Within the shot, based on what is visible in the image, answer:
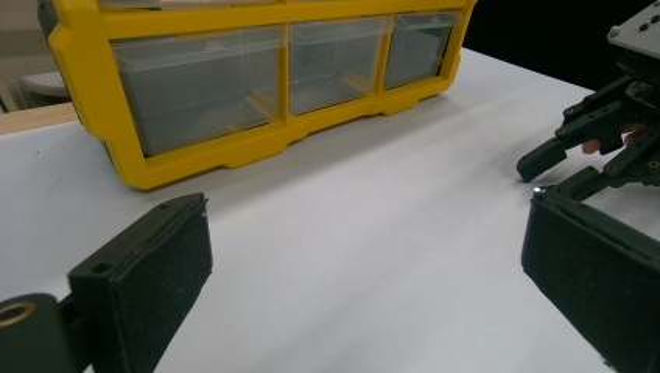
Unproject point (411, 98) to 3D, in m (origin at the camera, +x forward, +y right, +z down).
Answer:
(0.394, 0.095, -0.103)

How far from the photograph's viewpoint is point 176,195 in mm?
250

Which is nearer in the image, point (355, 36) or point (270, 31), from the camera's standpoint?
point (270, 31)

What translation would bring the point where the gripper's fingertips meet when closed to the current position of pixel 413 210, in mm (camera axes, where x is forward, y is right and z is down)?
(146, 54, 11)

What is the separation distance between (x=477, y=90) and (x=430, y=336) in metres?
0.382

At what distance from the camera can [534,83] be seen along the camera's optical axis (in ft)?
1.659

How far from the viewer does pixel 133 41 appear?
0.631 feet

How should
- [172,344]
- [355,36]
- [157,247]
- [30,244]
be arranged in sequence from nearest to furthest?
[157,247]
[172,344]
[30,244]
[355,36]

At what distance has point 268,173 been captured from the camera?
0.918 feet

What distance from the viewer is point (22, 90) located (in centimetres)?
106.7

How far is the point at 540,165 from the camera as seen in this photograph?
0.290 m

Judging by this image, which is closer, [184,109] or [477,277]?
[477,277]

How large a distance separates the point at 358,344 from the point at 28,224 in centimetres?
22.0

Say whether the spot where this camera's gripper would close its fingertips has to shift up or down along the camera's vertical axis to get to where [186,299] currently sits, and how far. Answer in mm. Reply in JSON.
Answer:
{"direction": "down", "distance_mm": 20}

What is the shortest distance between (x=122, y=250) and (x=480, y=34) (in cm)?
105.3

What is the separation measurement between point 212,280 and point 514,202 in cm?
24.0

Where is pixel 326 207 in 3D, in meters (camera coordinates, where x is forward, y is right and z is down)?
(0.254, -0.003, 0.015)

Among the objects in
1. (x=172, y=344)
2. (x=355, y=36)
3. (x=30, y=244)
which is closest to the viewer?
(x=172, y=344)

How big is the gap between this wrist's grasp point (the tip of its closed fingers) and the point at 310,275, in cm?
10.5

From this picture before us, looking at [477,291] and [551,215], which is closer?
[551,215]

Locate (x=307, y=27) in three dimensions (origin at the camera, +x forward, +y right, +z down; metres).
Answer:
(0.263, -0.018, -0.125)

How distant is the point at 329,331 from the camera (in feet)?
0.588

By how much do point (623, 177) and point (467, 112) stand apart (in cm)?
19.1

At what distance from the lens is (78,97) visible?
7.32 inches

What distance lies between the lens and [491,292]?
0.207 m

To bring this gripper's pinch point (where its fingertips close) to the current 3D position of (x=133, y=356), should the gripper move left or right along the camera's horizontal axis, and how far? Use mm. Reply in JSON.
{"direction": "left", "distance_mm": 47}

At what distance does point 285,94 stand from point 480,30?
0.845 metres
